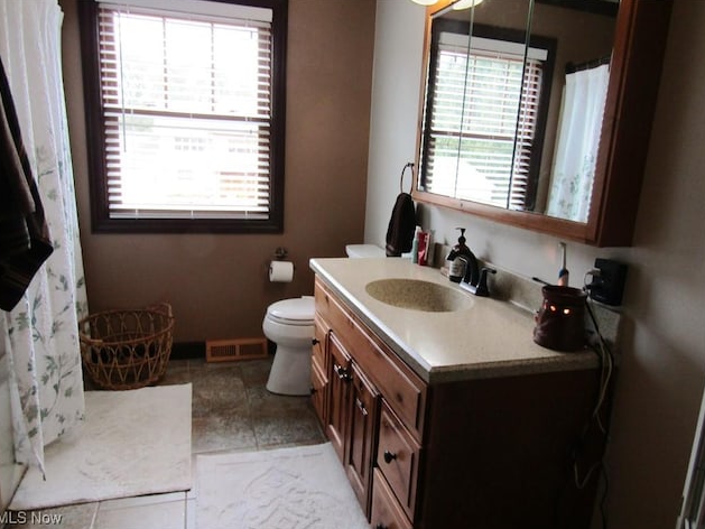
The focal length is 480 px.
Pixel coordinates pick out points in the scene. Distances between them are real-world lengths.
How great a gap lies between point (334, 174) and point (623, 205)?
216 cm

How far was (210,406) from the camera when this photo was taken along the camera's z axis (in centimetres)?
259

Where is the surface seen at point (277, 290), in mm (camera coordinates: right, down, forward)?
(-507, 178, 3250)

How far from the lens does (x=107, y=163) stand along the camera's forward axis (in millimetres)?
2813

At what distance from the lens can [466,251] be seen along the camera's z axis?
75.7 inches

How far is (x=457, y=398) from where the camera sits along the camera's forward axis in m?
1.23

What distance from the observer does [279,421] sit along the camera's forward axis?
245cm

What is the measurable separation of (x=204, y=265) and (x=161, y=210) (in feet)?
1.39

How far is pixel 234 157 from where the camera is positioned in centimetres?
302

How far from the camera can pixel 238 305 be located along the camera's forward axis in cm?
320

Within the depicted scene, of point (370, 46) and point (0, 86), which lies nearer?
point (0, 86)

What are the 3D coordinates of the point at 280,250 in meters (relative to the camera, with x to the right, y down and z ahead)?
(-0.47, -0.09, 3.18)

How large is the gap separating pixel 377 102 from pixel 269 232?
1.08m

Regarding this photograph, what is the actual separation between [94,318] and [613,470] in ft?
9.03

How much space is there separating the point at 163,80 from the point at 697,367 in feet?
9.36

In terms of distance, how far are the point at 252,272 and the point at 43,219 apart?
1.75m

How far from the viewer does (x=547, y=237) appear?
1.56 meters

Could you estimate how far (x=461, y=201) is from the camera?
6.32ft

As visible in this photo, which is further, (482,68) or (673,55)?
(482,68)

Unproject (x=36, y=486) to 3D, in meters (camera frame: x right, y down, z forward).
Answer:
(-1.25, 0.88, 1.90)

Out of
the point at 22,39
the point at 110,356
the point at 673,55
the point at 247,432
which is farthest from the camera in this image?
the point at 110,356

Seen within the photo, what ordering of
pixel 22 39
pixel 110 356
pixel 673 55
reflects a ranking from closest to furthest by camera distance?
pixel 673 55 < pixel 22 39 < pixel 110 356

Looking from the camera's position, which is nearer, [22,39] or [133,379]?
[22,39]
